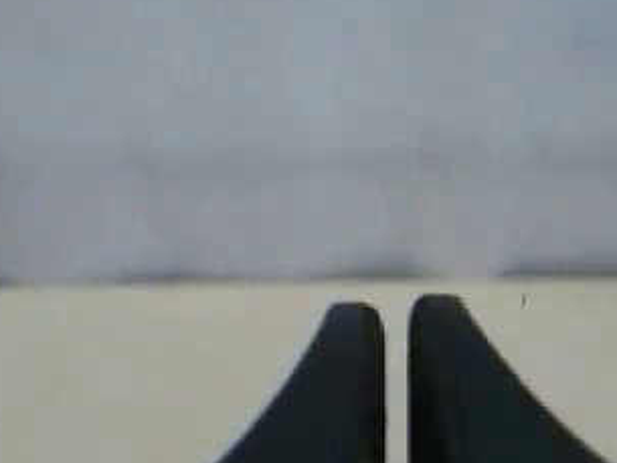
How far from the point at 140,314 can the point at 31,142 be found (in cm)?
15.9

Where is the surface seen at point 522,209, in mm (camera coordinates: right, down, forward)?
(169, -17, 780)

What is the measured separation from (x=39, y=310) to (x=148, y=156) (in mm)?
158

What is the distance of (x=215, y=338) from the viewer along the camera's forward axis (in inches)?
30.61

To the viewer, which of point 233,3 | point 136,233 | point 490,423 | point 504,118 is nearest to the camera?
point 490,423

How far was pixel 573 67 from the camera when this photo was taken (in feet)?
2.272

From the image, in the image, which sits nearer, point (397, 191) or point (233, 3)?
point (233, 3)

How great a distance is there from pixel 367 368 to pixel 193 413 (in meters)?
0.639

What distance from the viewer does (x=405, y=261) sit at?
819 mm

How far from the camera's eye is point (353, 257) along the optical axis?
0.818m

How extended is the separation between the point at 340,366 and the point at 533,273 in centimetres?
74.7

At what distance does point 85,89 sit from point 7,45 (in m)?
0.061

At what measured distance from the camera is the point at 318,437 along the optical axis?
0.085 meters

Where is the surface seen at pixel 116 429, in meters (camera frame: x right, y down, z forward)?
(-0.132, 0.135, 0.713)

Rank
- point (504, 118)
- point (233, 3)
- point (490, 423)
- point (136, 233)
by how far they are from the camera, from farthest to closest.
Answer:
point (136, 233) → point (504, 118) → point (233, 3) → point (490, 423)

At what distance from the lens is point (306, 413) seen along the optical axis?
0.090 m

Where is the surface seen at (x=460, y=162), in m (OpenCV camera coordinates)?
(0.115, -0.052, 0.751)

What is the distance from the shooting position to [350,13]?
0.670 metres

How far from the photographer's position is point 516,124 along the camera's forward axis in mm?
727

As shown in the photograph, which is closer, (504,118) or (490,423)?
(490,423)

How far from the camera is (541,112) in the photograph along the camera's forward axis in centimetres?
71.8

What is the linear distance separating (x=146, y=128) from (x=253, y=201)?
102 millimetres

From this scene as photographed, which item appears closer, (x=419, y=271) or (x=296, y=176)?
(x=296, y=176)
